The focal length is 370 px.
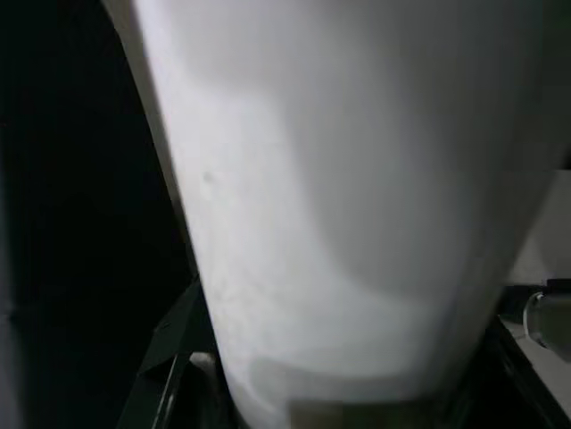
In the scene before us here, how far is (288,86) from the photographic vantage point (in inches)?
1.64

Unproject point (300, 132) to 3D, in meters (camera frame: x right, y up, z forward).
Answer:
(0.001, 0.010, 0.043)

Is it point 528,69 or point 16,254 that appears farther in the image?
point 16,254

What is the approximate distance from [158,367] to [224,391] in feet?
0.04

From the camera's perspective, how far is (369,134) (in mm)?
42

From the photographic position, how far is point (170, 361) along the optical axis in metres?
0.06

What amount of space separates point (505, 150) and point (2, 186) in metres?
0.27

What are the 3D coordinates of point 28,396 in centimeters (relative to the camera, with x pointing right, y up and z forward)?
(-12.7, -8.9, 17.6)

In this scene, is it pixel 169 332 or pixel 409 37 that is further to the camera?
pixel 169 332

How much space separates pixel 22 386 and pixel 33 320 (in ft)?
0.11

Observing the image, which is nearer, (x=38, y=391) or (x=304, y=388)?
(x=304, y=388)

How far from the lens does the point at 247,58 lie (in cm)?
4.2

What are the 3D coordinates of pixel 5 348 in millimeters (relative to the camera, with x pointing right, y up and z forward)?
(-142, -67, 181)

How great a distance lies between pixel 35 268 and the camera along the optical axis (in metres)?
0.21

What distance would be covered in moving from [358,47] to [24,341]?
22.2 cm

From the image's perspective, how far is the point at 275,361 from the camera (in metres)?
0.06

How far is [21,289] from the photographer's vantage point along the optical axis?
198mm

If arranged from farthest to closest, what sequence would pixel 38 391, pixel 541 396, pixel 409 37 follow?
pixel 38 391, pixel 541 396, pixel 409 37

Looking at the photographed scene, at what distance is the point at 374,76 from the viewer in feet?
0.13

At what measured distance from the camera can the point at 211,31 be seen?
0.04 metres

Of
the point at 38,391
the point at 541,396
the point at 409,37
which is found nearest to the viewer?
the point at 409,37

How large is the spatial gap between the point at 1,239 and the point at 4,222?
0.47 inches
